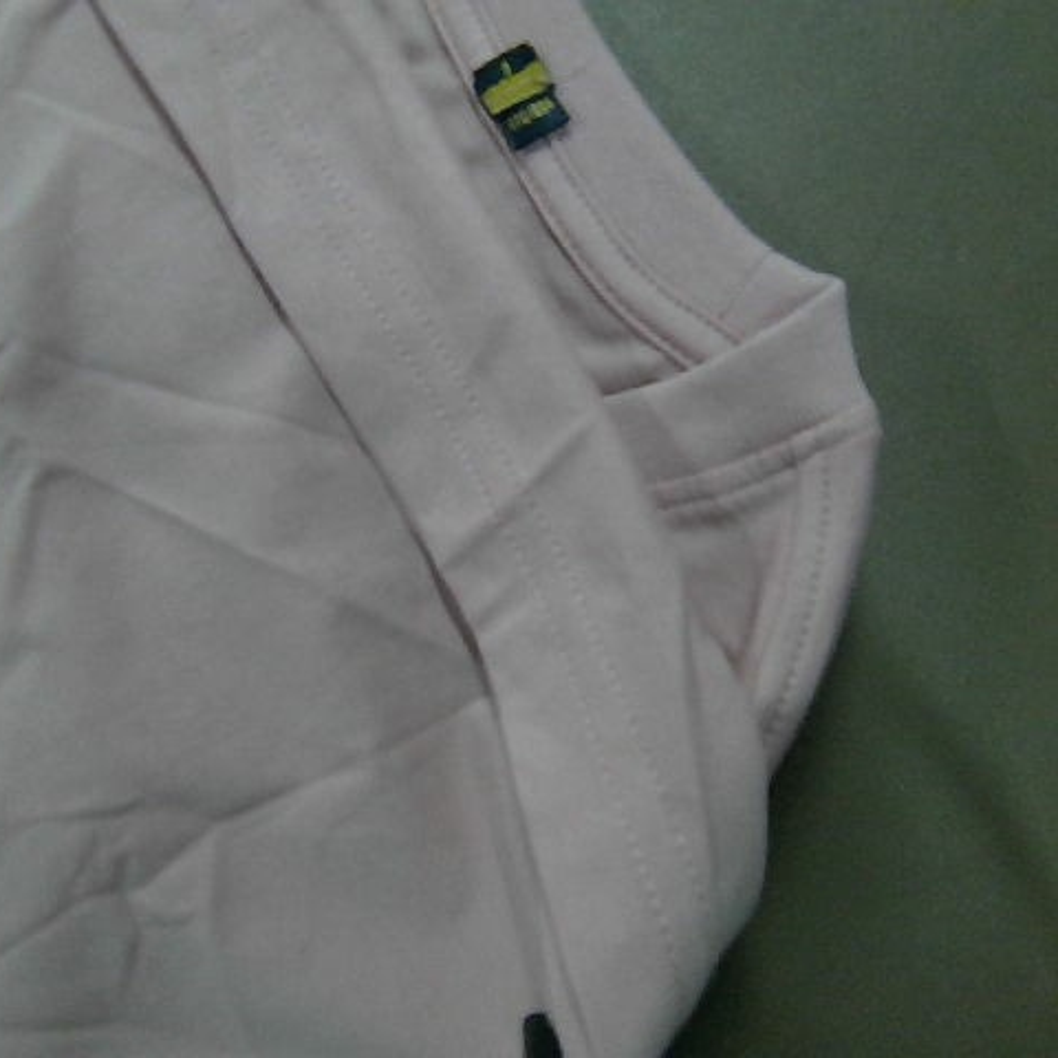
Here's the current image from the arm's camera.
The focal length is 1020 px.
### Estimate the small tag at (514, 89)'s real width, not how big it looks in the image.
about 1.3 cm

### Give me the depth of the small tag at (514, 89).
about 18.1 cm

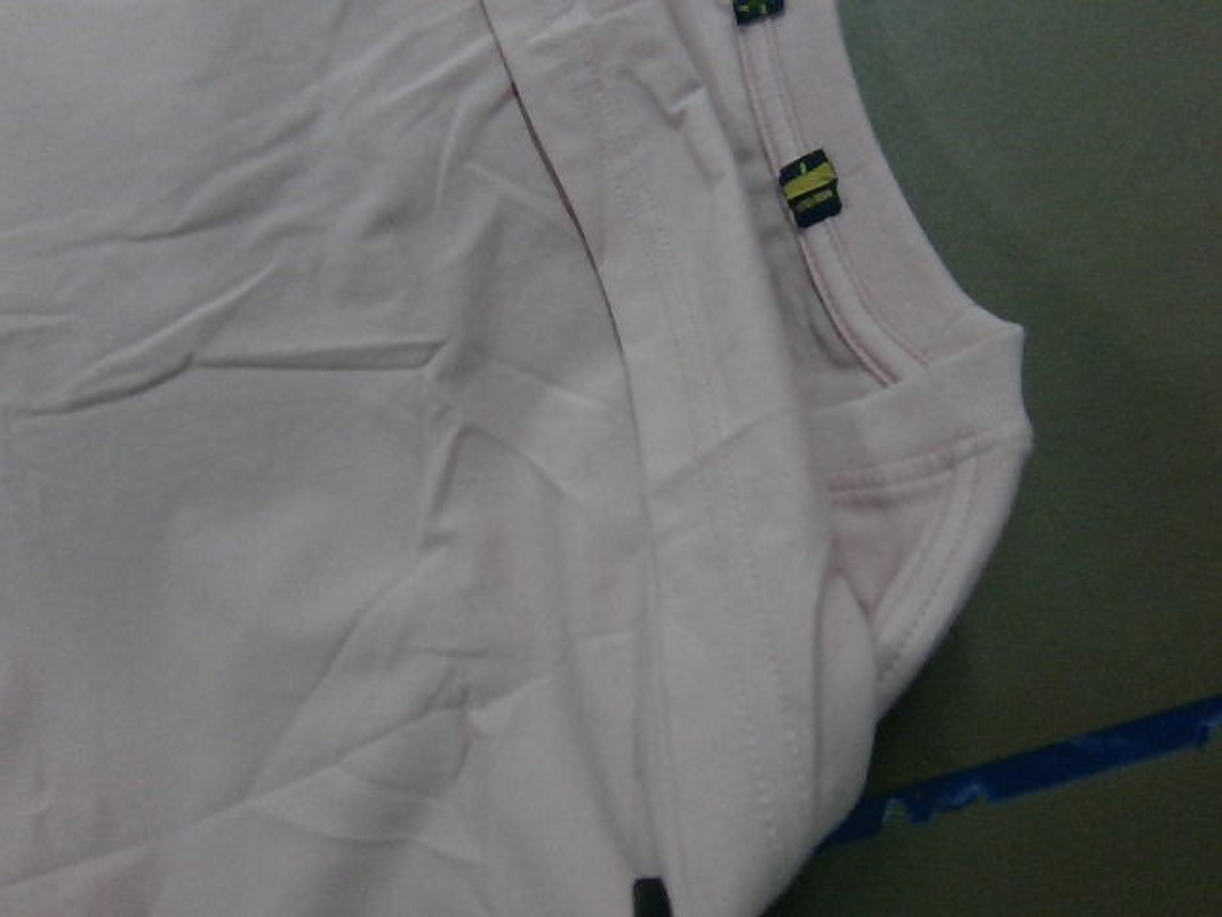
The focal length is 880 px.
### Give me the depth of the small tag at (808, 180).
about 21.1 cm

